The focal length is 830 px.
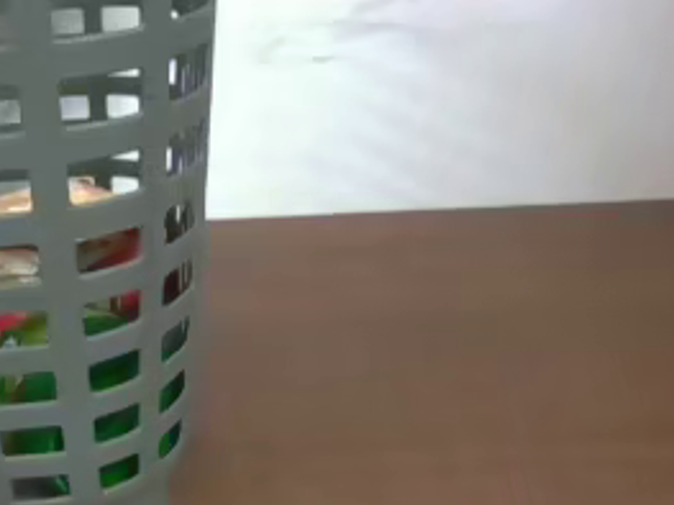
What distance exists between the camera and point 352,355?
46.2 cm

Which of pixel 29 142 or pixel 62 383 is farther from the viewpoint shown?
pixel 62 383

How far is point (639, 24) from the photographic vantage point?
61.3cm

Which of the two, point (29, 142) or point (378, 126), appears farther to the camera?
point (378, 126)

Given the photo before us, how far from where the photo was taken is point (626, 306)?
1.715ft

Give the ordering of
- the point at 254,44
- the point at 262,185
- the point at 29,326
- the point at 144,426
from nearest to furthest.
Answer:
the point at 29,326
the point at 144,426
the point at 254,44
the point at 262,185

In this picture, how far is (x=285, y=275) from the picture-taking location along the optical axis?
548mm

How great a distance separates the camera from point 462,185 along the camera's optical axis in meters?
0.648

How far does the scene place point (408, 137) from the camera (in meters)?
0.624

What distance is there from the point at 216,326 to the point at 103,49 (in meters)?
0.287

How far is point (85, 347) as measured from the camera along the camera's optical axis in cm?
25.4

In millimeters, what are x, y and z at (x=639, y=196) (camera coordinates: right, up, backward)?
(216, 40, -676)

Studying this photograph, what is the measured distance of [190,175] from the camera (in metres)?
0.253

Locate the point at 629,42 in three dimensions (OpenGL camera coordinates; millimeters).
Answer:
(189, 139, -618)

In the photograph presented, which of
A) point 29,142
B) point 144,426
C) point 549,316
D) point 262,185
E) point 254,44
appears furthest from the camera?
point 262,185

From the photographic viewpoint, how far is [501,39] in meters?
0.602

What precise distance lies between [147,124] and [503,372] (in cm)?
28.0

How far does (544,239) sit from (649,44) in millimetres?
147

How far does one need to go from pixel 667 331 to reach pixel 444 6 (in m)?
0.248

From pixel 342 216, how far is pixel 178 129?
0.399 m

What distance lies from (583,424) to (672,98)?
314 millimetres

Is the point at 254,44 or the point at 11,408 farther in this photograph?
the point at 254,44

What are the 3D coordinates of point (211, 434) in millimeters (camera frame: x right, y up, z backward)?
(-60, -87, -391)
